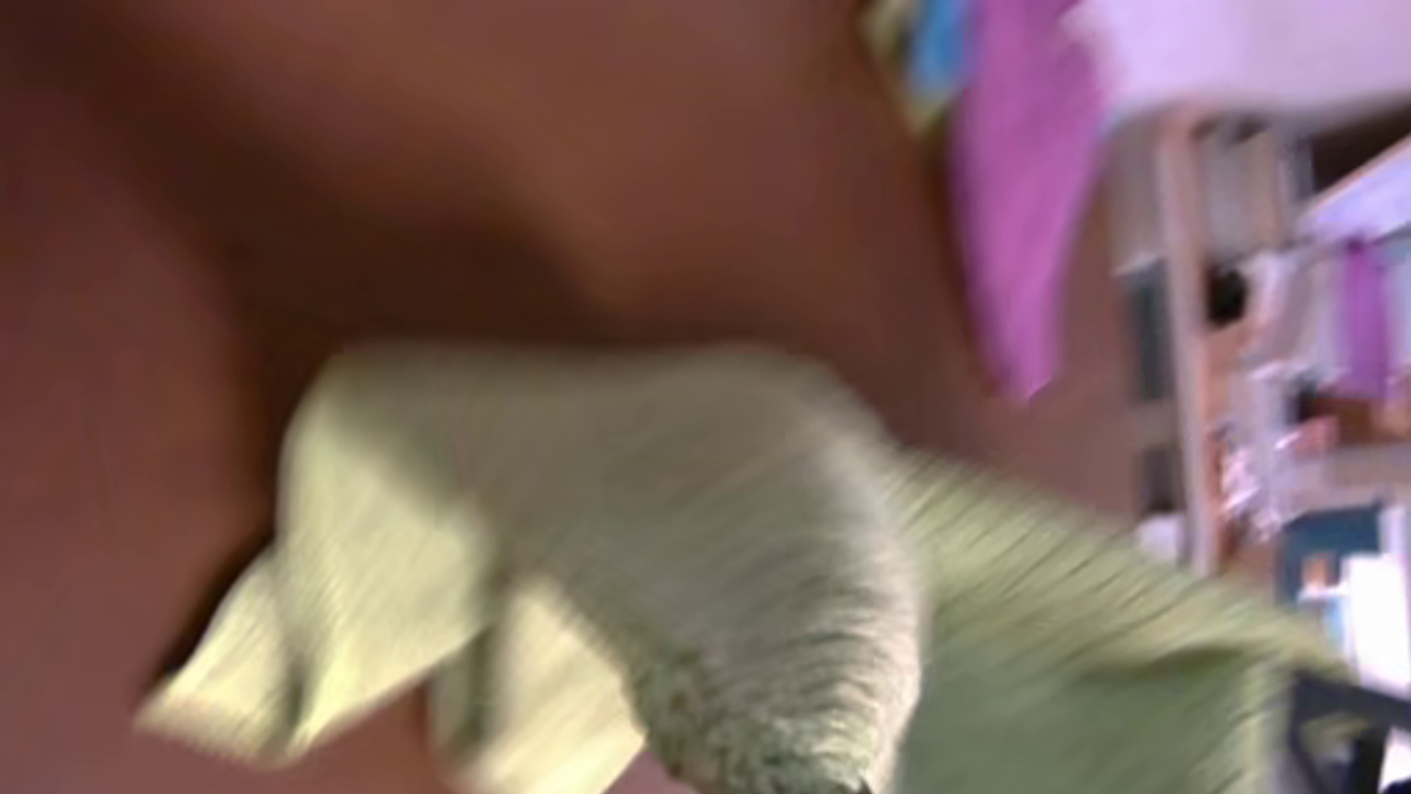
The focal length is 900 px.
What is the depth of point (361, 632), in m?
0.22
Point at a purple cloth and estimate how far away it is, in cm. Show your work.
Pixel: (1368, 333)
Edges: (1366, 242), (1366, 399)
Size in the image = 399 − 242 = 157 px
Physical size ≈ 27.2 cm
Distance = focal length × physical size / size in the image = 900 × 27.2 / 157 = 155.9 cm
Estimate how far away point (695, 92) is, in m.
0.35
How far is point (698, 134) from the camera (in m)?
0.35
